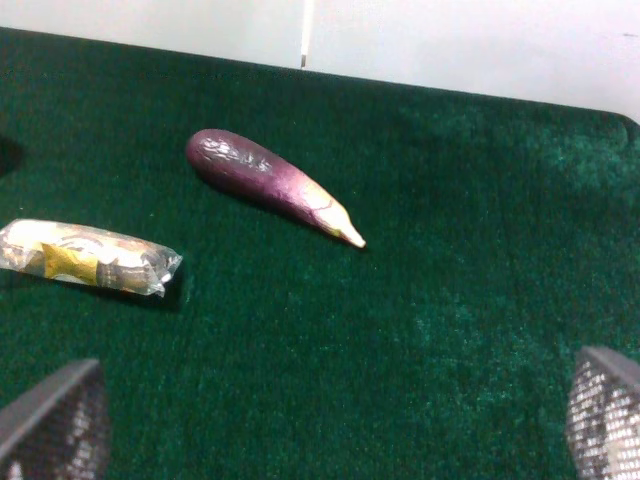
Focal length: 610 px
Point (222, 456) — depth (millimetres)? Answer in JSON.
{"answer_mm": 376}

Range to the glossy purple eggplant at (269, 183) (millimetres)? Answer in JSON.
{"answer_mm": 495}

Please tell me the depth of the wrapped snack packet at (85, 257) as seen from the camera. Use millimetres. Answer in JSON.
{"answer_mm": 426}

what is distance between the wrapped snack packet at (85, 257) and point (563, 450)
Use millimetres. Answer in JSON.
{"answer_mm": 348}

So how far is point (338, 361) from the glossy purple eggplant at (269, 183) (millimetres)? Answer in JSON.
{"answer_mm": 157}

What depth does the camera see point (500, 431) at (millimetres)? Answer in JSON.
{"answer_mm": 410}

